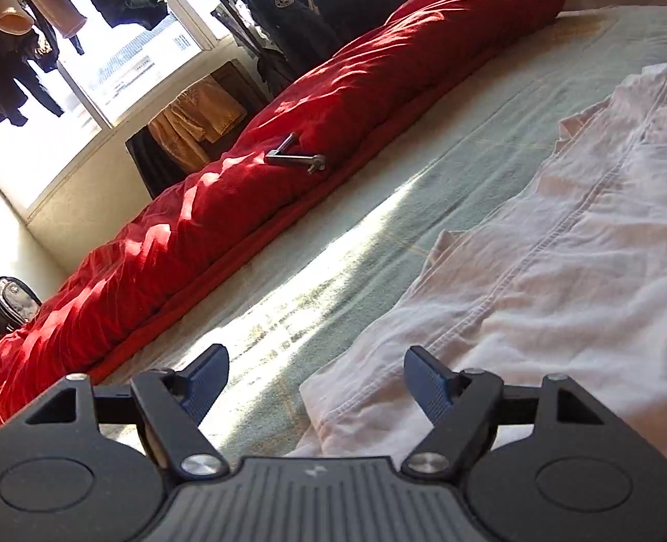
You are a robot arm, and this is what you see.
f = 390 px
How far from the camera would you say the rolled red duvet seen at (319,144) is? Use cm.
58.6 cm.
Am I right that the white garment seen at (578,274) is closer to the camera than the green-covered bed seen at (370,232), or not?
Yes.
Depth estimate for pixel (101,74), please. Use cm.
171.6 cm.
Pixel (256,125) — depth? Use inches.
33.2 in.
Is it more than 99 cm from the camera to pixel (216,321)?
No.
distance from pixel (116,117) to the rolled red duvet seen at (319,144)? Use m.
1.902 m.
